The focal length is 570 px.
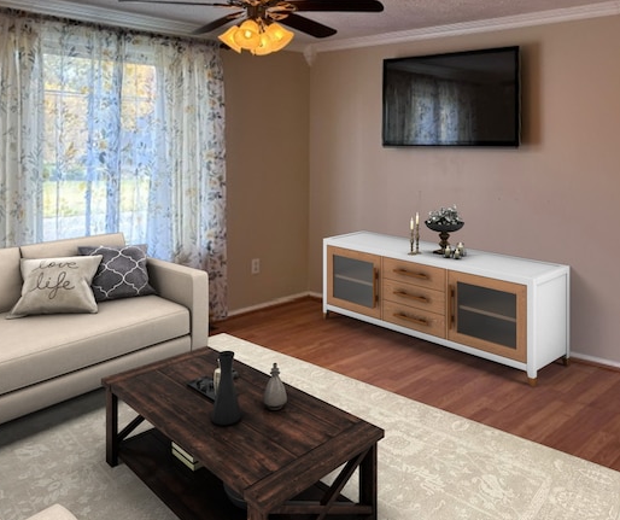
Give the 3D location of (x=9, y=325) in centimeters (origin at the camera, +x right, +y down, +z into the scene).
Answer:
(-167, 36, 320)

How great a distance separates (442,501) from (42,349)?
2.08 meters

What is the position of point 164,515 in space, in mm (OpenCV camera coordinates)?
(-587, 1035, 2291)

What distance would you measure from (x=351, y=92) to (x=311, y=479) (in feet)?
13.5

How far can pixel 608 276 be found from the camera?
3.77m

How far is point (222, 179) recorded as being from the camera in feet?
16.1

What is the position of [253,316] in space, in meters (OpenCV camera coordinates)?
(-0.51, 0.52, 5.18)

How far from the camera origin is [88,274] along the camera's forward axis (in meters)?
3.55

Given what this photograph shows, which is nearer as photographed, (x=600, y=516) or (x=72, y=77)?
(x=600, y=516)

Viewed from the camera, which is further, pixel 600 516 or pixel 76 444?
pixel 76 444

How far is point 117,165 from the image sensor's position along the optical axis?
4292 millimetres

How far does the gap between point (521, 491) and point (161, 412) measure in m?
1.56

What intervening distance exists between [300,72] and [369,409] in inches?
140

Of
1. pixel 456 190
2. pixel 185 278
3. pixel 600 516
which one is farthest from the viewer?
pixel 456 190

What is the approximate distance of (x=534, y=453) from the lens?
270 cm

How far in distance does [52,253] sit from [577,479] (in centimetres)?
325

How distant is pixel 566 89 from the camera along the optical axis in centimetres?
388

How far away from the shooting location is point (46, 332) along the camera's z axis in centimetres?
308

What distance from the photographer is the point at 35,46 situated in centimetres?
384

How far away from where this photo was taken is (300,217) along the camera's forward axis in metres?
5.73

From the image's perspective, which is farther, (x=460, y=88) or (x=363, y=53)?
(x=363, y=53)

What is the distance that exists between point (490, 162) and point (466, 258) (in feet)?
2.64

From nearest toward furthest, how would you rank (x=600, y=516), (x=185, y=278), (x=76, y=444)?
1. (x=600, y=516)
2. (x=76, y=444)
3. (x=185, y=278)
